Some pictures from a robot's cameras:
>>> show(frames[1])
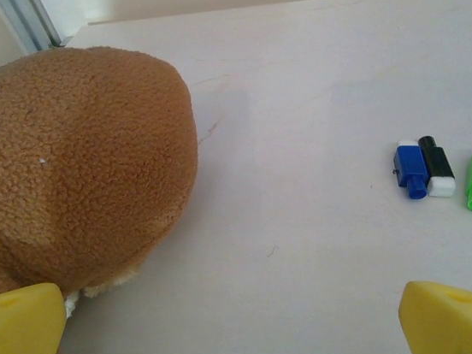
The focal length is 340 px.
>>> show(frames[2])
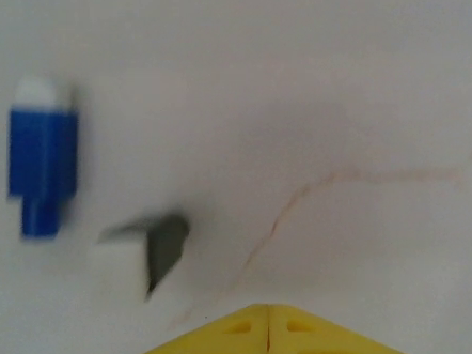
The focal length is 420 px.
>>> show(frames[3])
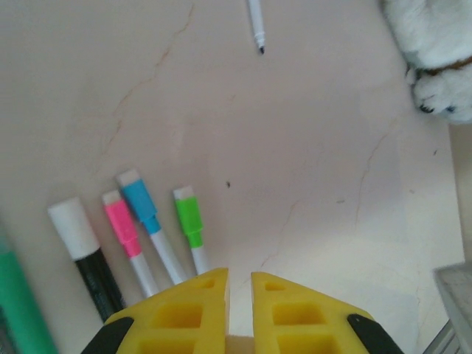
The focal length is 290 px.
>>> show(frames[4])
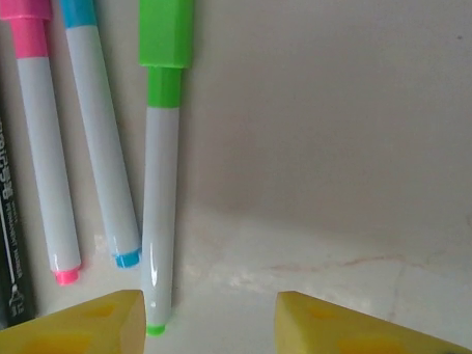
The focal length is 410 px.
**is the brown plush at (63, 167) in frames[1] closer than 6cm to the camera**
No

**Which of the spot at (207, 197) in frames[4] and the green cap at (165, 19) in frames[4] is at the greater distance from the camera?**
In terms of distance to the camera, between the spot at (207, 197) in frames[4] and the green cap at (165, 19) in frames[4] the larger belongs to the spot at (207, 197) in frames[4].

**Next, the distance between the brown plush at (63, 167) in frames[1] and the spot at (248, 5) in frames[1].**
The brown plush at (63, 167) in frames[1] and the spot at (248, 5) in frames[1] are 37.2cm apart.

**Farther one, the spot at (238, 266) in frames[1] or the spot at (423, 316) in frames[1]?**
Between the spot at (238, 266) in frames[1] and the spot at (423, 316) in frames[1], the one lying at greater depth is the spot at (238, 266) in frames[1].

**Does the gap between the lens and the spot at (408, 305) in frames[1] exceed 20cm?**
No

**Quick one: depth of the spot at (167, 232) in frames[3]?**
In camera coordinates, the spot at (167, 232) in frames[3] has a depth of 19.7cm.

